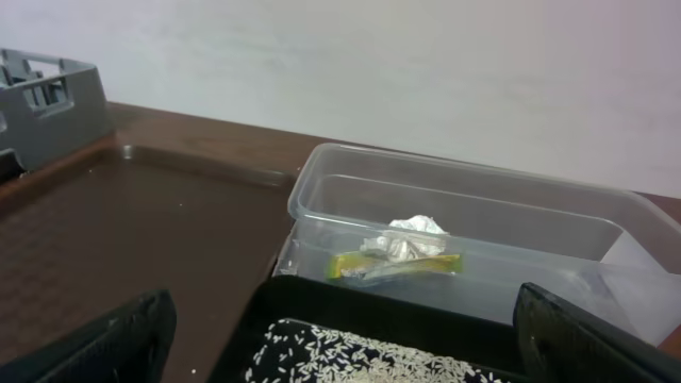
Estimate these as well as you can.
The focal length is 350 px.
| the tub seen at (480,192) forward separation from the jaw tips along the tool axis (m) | 0.240 |
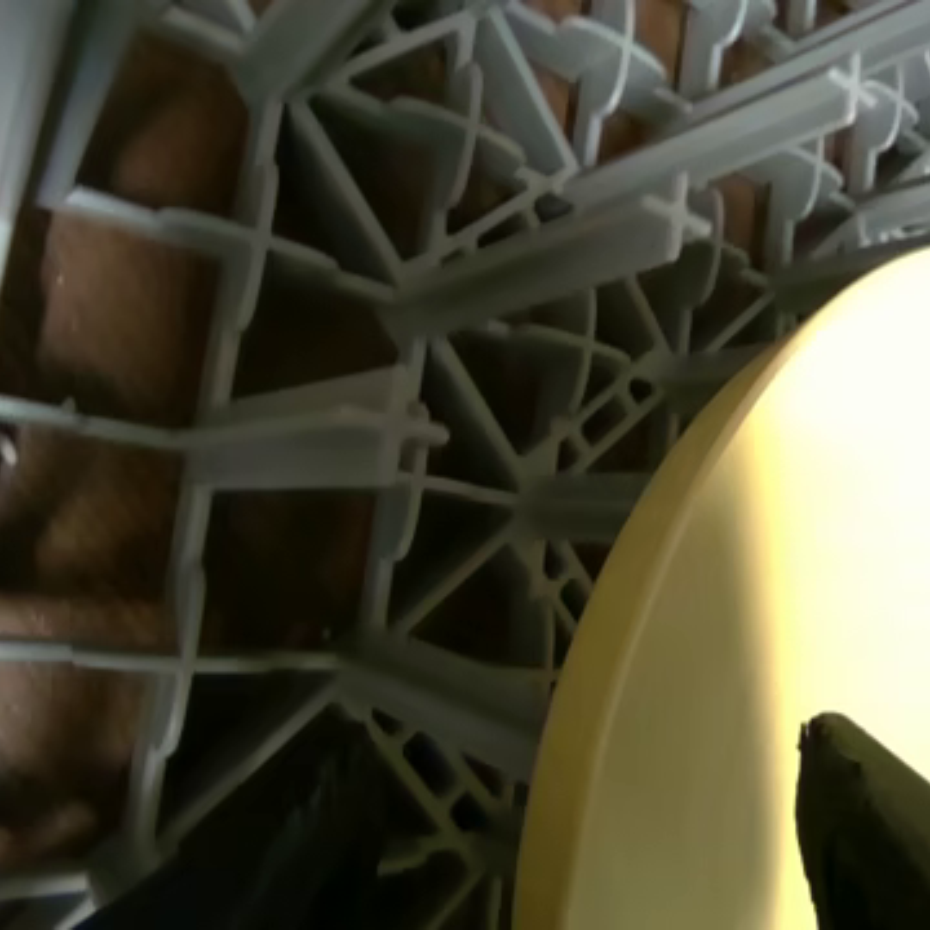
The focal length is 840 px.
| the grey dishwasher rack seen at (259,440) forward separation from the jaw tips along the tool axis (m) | 0.036 |
